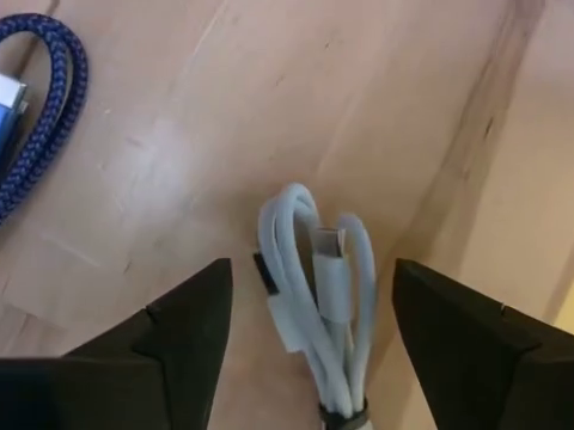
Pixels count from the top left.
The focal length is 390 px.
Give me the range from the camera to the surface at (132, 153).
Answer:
0.110 m.
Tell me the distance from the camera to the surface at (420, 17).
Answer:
0.122 m.
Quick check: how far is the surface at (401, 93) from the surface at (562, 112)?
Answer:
0.057 m.
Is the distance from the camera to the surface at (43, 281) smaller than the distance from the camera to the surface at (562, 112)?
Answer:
Yes.
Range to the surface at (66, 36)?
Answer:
0.105 m.
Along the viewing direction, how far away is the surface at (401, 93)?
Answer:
0.121 m.
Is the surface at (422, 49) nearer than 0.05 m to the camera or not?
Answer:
No.
